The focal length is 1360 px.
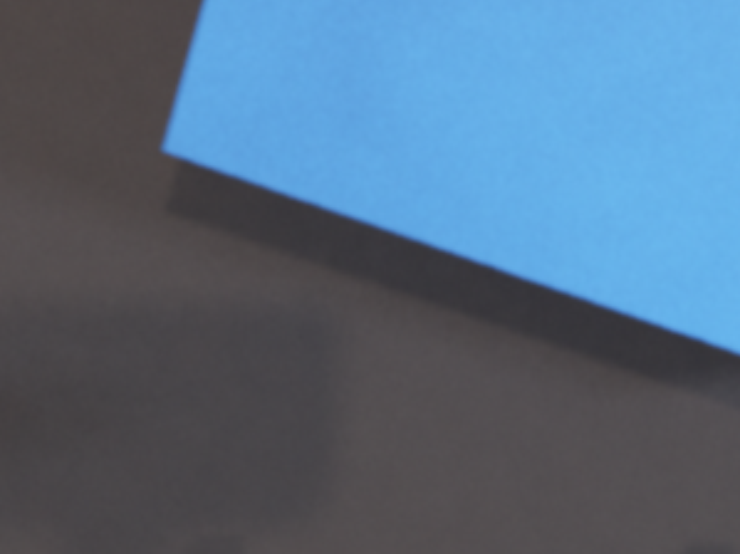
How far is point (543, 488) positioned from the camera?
21.3cm

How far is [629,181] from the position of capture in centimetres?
14.1

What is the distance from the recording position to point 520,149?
5.55 inches

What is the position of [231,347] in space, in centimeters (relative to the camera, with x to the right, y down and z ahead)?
(-2.1, 1.1, 20.8)

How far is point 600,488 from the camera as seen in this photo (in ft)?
0.697

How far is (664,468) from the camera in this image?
210 millimetres

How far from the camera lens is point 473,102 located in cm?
14.0

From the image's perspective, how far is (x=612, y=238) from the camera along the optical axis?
144 millimetres

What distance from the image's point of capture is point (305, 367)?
20.8cm

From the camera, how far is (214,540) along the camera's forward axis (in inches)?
8.78
